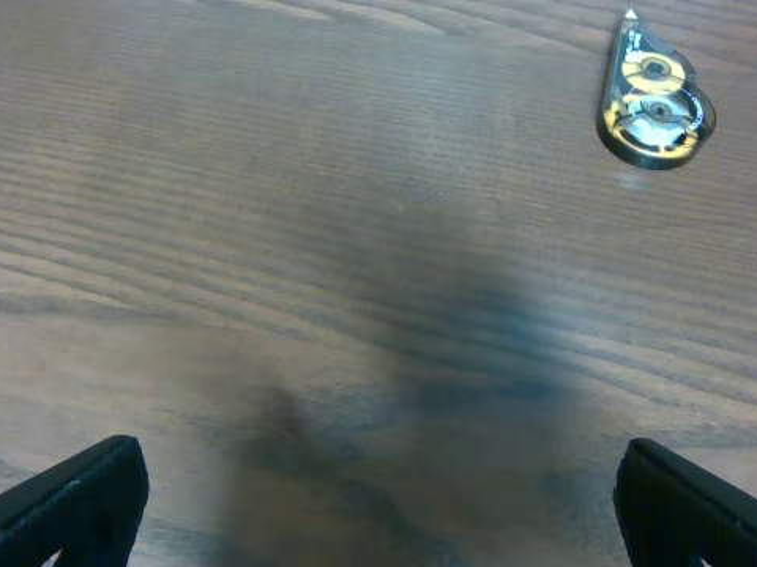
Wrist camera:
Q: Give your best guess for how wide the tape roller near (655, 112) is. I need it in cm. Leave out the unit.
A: 5.5
